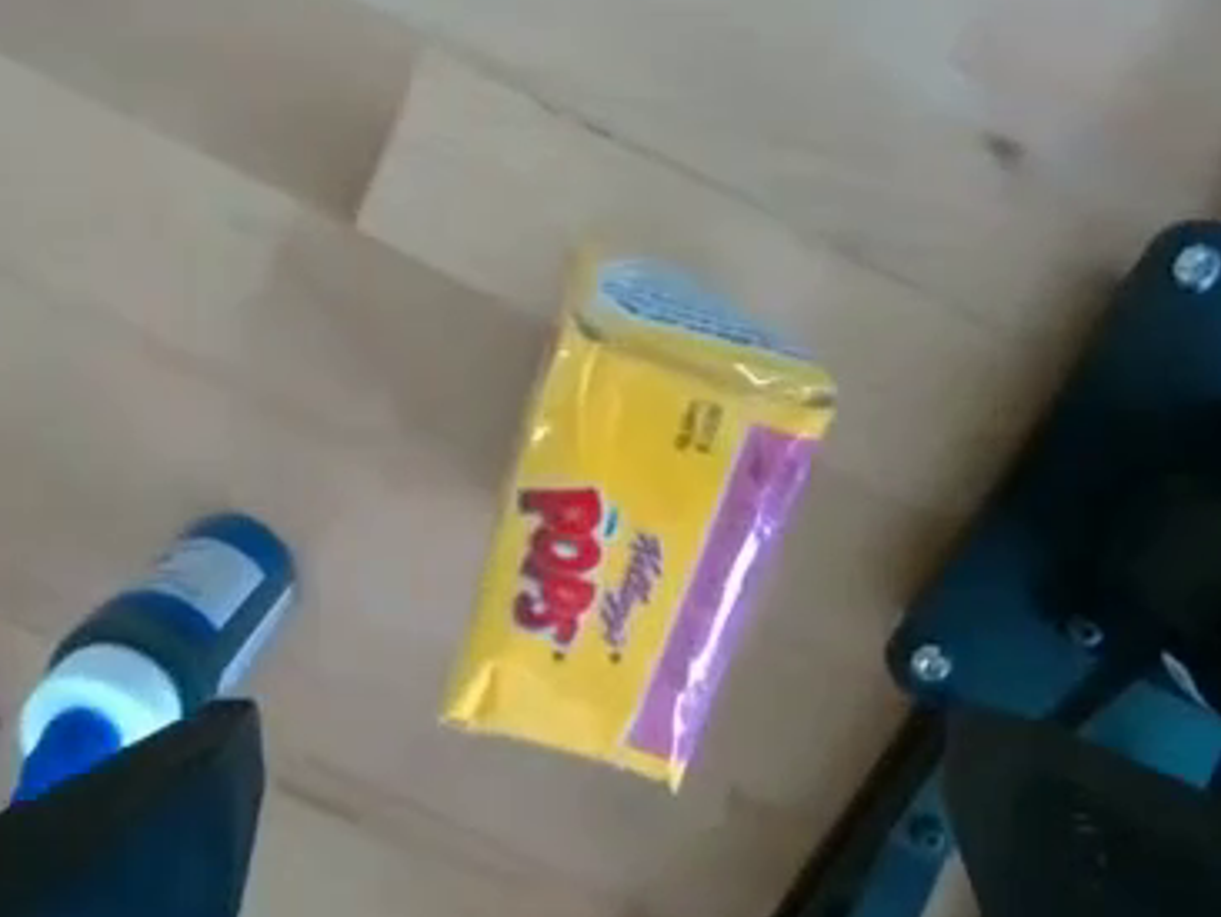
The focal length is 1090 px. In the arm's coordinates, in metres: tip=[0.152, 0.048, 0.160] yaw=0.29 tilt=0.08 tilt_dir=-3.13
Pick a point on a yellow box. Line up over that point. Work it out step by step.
Yellow box: at (642, 521)
Going straight down, the gripper lands at: (613, 579)
Error right in the image ≈ 0.004 m
Error up in the image ≈ 0.009 m
Image right, in the arm's axes = (cos(yaw), sin(yaw)) = (cos(0.29), sin(0.29)) = (0.958, 0.286)
Image up, in the arm's axes = (-sin(yaw), cos(yaw)) = (-0.286, 0.958)
Move = error right · image right + error up · image up = 0.004 · (0.958, 0.286) + 0.009 · (-0.286, 0.958) = (0.001, 0.010) m
New position = tip + move = (0.152, 0.048) + (0.001, 0.010) = (0.153, 0.058) m
Length of the move = √(0.001² + 0.010²) = 0.010 m
Lined up to begin with (within 0.02 m)? 0.010 < 0.02, so yes
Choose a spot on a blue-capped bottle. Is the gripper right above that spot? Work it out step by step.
Blue-capped bottle: at (148, 655)
Going straight down, the gripper lands at: (613, 579)
Error right in the image ≈ -0.091 m
Error up in the image ≈ -0.035 m
Image right, in the arm's axes = (cos(yaw), sin(yaw)) = (cos(0.29), sin(0.29)) = (0.958, 0.286)
Image up, in the arm's axes = (-sin(yaw), cos(yaw)) = (-0.286, 0.958)
Move = error right · image right + error up · image up = -0.091 · (0.958, 0.286) + (-0.035) · (-0.286, 0.958) = (-0.077, -0.060) m
New position = tip + move = (0.152, 0.048) + (-0.077, -0.060) = (0.075, -0.012) m
Length of the move = √((-0.077)² + (-0.060)²) = 0.098 m
Lined up (within 0.02 m)? 0.098 ≥ 0.02, so no
